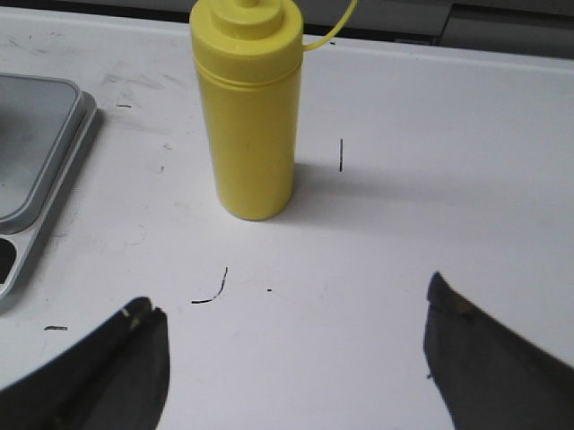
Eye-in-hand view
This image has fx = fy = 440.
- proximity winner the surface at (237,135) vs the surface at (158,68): The surface at (237,135)
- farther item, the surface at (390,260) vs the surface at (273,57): The surface at (390,260)
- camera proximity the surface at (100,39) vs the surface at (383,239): The surface at (383,239)
